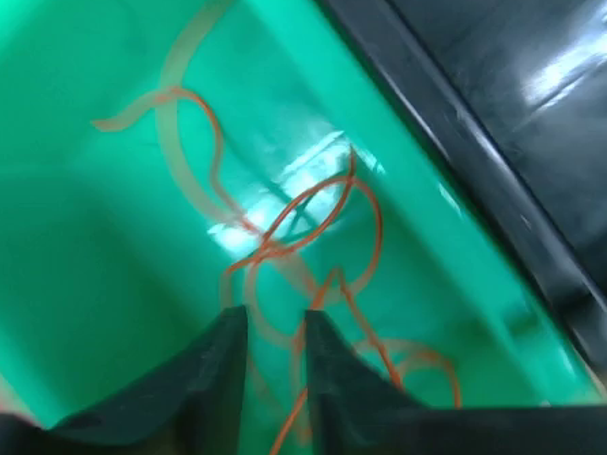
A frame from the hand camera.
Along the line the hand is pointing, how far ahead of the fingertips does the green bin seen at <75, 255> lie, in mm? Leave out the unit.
23

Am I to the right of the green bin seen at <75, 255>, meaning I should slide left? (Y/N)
Y

